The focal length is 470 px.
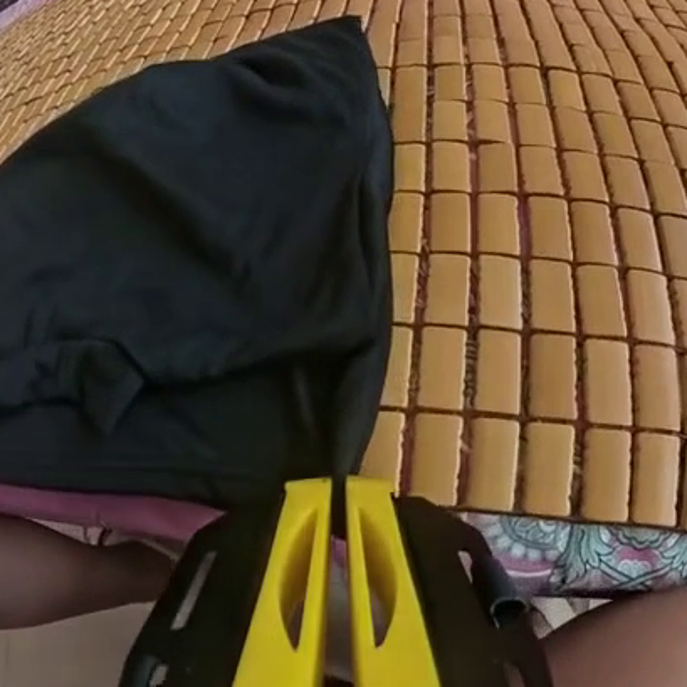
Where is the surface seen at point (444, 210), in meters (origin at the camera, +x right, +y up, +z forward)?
(0.056, 0.077, 0.270)

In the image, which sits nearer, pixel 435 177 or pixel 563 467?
pixel 563 467

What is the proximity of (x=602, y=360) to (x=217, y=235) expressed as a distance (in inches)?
8.36

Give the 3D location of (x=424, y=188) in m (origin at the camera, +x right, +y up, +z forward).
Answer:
(0.047, 0.093, 0.281)

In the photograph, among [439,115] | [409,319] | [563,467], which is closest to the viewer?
[563,467]

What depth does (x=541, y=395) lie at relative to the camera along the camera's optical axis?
212 millimetres

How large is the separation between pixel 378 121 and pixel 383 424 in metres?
0.20

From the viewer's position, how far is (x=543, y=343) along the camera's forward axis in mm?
223

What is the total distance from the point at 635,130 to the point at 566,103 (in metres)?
0.05

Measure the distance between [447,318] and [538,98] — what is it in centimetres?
19.2

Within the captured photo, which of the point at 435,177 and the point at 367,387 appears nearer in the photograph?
the point at 367,387

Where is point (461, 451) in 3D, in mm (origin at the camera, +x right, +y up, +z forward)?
(55, -48, 210)

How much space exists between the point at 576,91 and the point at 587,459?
26.3cm

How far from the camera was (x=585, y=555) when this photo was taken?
0.649 ft

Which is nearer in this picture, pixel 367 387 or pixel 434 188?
pixel 367 387

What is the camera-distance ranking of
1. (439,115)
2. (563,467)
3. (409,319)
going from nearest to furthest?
1. (563,467)
2. (409,319)
3. (439,115)

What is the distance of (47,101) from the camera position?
0.49m

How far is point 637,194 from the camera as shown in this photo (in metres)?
0.25

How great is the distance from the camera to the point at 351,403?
21.5cm

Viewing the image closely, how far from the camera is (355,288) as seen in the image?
0.784 feet

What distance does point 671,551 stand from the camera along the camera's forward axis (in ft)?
0.61

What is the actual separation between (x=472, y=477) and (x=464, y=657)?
14.9 cm

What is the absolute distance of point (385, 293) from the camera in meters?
0.24
